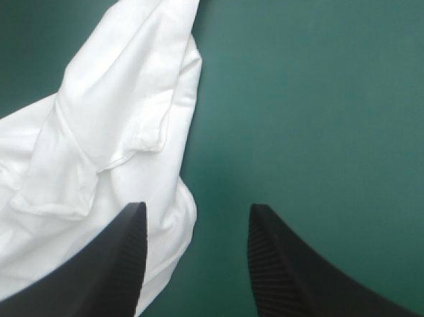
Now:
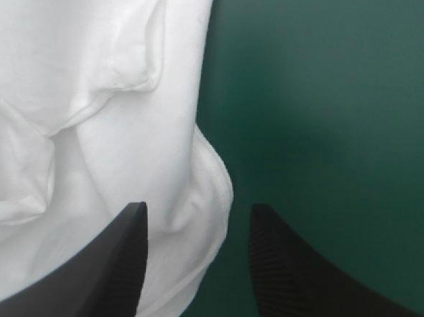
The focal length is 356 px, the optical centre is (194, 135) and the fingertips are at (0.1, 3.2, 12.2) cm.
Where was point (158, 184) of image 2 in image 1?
[156, 202]
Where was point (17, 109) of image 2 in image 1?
[87, 154]
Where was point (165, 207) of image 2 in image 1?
[158, 215]
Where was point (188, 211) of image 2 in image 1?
[171, 220]
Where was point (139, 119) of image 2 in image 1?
[149, 166]
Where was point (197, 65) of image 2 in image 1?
[183, 141]
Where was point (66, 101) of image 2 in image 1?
[110, 154]
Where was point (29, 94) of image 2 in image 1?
[95, 147]
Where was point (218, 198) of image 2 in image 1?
[188, 215]
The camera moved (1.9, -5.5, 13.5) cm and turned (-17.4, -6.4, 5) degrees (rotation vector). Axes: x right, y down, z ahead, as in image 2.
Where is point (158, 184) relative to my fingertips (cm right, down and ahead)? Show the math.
Same point in image 1: (156, 202)
Lens distortion: small
With the camera's turn undone = (156, 202) rotated by (17.4, 6.4, -5) degrees = (198, 94)
Disparity in y = 94 - 184 = -90 px
Pixels from centre = 94 - 135 = -41 px
Depth = (focal length * move down - pixels from centre * move ahead) / disparity = (356 * (-5.5) - (-41) * 13.5) / (-90) = (-1958 - (-553.5)) / (-90) = -1404.5 / (-90) = 15.6 cm
Right of the camera = (x - centre x) * depth / focal length = (158 - 194) * 15.6 / 356 = -1.6 cm
Down from the camera = (y - centre y) * depth / focal length = (184 - 135) * 15.6 / 356 = 2.1 cm
Offset = (right, down, depth) - fingertips = (-1.6, 2.1, 15.6) - (0.1, 3.2, 12.2) = (-1.7, -1.1, 3.4) cm
Between the fingers? no
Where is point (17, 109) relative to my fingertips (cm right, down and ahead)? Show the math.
Same point in image 1: (87, 154)
Lens distortion: small
With the camera's turn undone = (87, 154) rotated by (17.4, 6.4, -5) degrees = (124, 53)
Disparity in x = 124 - 17 = 107 px
Pixels from centre = 124 - 194 = -70 px
Depth = (focal length * move right - pixels from centre * move ahead) / disparity = (356 * 1.9 - (-70) * 13.5) / 107 = (676.4 - (-945)) / 107 = 1621.4 / 107 = 15.2 cm
Right of the camera = (x - centre x) * depth / focal length = (17 - 194) * 15.2 / 356 = -7.6 cm
Down from the camera = (y - centre y) * depth / focal length = (109 - 135) * 15.2 / 356 = -1.1 cm
Offset = (right, down, depth) - fingertips = (-7.6, -1.1, 15.2) - (0.1, 3.2, 12.2) = (-7.7, -4.3, 3.0) cm
Between the fingers? no
